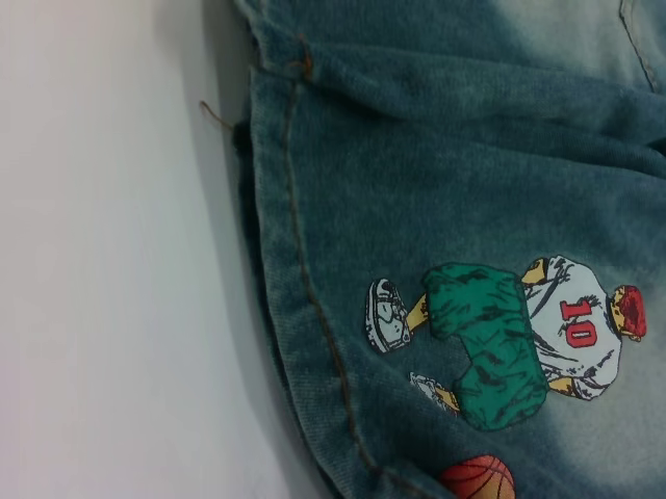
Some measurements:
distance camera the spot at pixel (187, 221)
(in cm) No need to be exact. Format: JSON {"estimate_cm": 18}
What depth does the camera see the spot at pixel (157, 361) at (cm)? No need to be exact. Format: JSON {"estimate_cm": 16}
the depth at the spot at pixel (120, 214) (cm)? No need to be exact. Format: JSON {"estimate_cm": 16}
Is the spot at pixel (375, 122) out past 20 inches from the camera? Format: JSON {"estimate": false}
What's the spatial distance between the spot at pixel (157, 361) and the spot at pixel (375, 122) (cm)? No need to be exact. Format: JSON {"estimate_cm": 11}
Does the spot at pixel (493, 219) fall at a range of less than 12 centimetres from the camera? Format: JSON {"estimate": false}
